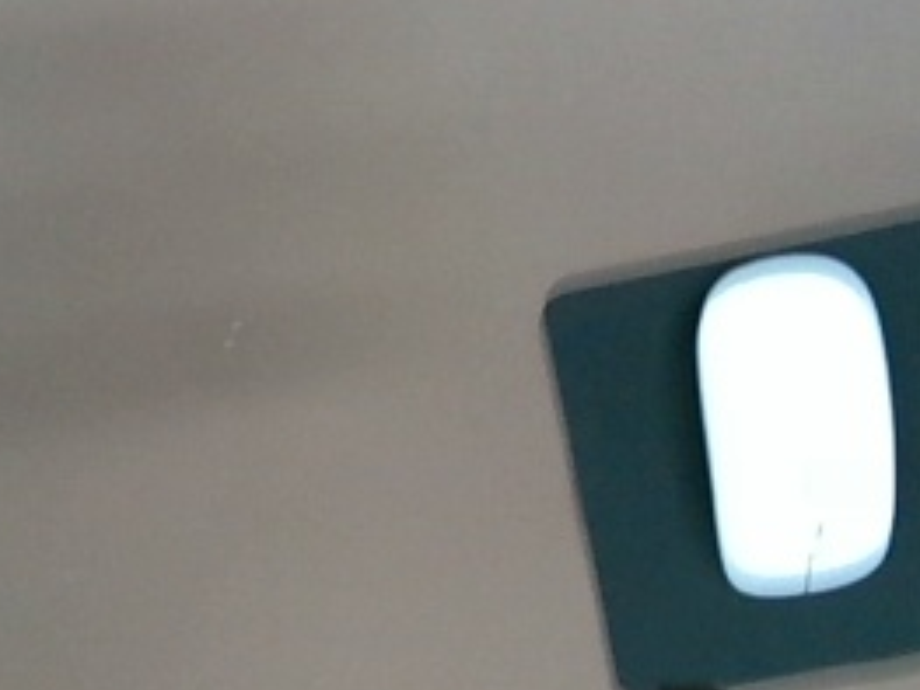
The mouse at (792, 345) measures 6.2 cm across.
The depth at the mouse at (792, 345) is 43.6 cm.
